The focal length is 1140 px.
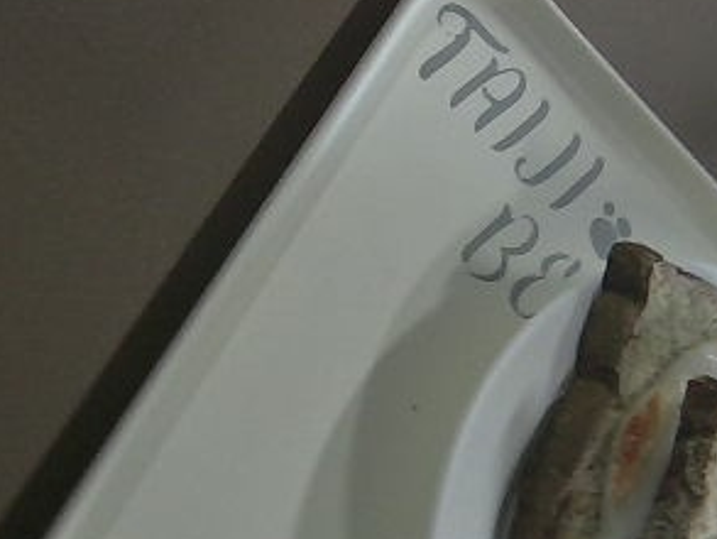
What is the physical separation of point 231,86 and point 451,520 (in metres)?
0.138

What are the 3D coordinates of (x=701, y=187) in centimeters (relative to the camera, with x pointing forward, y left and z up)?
(39.1, -11.9, 2.8)

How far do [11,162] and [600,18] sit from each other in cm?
20.7

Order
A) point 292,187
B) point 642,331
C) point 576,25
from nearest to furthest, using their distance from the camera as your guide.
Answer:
point 292,187
point 642,331
point 576,25

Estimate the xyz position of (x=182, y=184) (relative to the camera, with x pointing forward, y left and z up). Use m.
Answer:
(0.294, 0.046, 0.022)

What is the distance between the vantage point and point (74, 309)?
0.277 metres

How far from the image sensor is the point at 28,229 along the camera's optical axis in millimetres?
272

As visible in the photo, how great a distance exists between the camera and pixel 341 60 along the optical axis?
0.324 metres

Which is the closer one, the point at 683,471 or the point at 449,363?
the point at 683,471

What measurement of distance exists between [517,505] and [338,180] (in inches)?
4.33

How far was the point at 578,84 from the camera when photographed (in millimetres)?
370

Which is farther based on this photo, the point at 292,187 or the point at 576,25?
the point at 576,25

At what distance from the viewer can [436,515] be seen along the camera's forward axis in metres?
0.327

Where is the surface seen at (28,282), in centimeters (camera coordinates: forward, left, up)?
(27.1, 7.8, -0.3)

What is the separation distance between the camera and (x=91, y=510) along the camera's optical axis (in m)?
0.269

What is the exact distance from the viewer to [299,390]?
30.7 cm

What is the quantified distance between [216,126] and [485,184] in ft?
0.299

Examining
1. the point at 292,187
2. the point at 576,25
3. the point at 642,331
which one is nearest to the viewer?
the point at 292,187

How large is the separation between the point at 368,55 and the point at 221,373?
0.327 ft

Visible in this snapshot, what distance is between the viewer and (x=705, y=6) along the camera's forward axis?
41.2cm

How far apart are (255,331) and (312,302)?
0.019 meters

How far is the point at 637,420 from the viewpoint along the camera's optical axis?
1.071ft

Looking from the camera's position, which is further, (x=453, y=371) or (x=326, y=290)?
(x=453, y=371)
